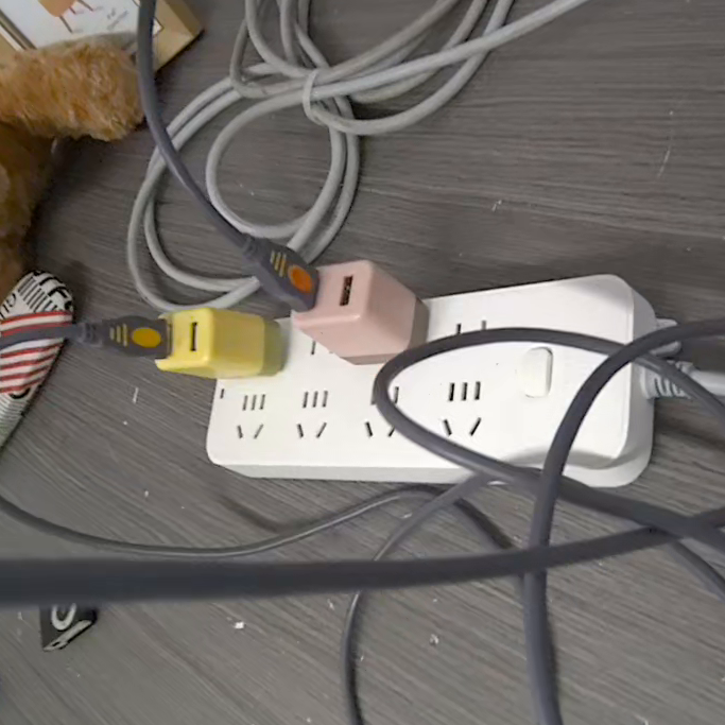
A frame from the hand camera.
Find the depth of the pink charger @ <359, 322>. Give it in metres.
0.283 metres, roughly.
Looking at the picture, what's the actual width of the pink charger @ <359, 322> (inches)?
I'd say 1.7 inches.
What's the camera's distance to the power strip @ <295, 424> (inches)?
It's 13.6 inches away.
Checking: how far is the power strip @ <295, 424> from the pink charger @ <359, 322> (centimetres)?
Close to 8.4 centimetres.
